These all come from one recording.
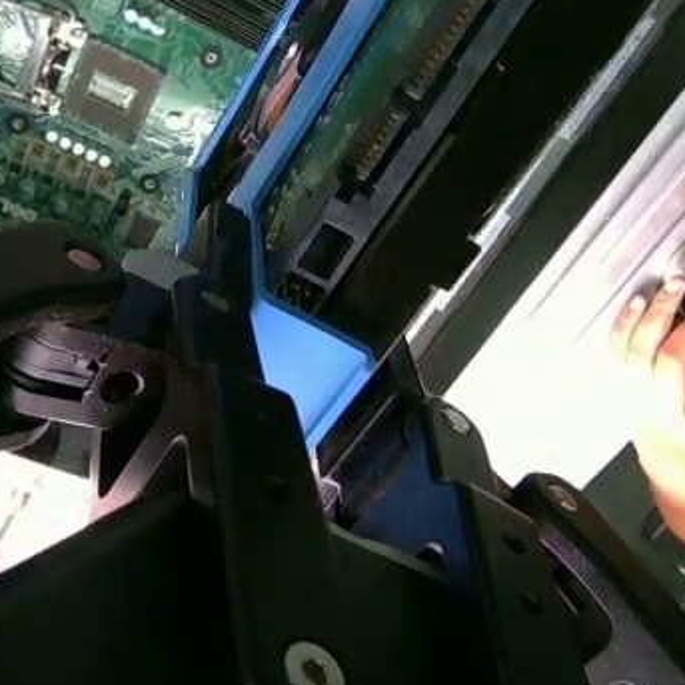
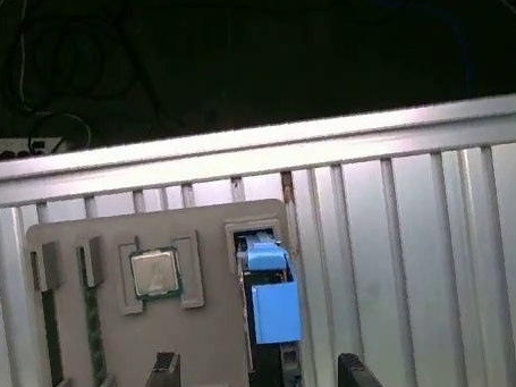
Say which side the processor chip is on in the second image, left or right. left
